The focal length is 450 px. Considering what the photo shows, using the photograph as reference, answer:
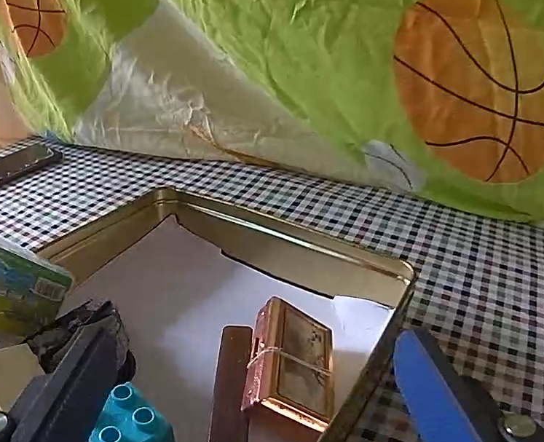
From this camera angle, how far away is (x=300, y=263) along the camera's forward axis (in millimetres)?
293

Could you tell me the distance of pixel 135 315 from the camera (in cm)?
26.3

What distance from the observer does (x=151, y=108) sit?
0.473m

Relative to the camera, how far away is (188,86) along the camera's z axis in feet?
1.475

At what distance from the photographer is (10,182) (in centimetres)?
44.9

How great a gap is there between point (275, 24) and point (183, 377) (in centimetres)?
30.0

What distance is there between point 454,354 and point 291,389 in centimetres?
12.0

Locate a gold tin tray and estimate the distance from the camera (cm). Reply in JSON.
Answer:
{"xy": [293, 239], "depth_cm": 28.8}

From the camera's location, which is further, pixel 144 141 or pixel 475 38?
pixel 144 141

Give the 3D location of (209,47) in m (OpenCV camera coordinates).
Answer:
(-0.061, -0.171, 0.417)

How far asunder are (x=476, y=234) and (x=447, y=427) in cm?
32.8

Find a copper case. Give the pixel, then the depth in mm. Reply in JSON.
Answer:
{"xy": [296, 369], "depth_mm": 203}

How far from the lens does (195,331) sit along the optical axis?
25.7cm

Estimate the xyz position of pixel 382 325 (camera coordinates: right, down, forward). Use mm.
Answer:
(67, 63, 261)

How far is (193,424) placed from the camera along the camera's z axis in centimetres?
20.1

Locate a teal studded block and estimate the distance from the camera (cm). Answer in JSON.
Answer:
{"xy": [133, 429], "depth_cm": 15.4}

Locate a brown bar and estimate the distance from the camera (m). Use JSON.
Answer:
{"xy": [230, 403], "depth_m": 0.186}

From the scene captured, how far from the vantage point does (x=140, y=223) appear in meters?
0.318

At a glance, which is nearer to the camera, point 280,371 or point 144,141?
point 280,371

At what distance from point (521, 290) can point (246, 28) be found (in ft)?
1.070

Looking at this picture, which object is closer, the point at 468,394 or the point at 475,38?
the point at 468,394

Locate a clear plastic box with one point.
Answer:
[0, 285]
